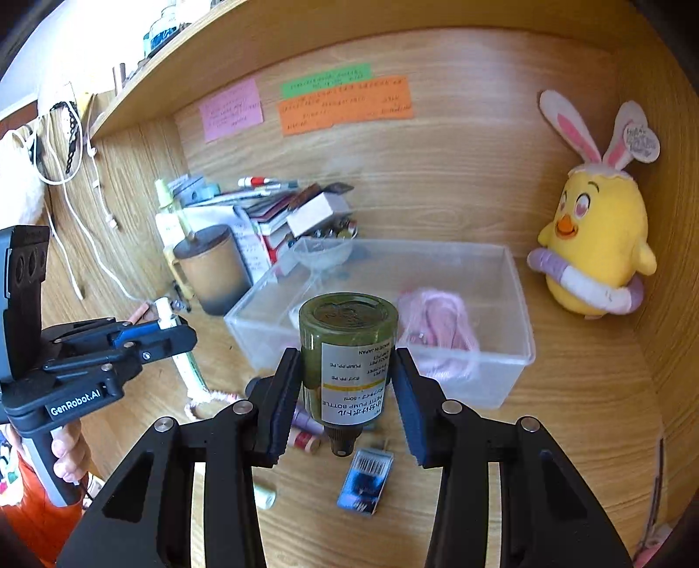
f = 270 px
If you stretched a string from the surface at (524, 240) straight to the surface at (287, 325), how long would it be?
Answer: 362 millimetres.
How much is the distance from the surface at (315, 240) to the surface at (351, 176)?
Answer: 131 millimetres.
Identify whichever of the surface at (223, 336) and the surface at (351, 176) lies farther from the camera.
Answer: The surface at (351, 176).
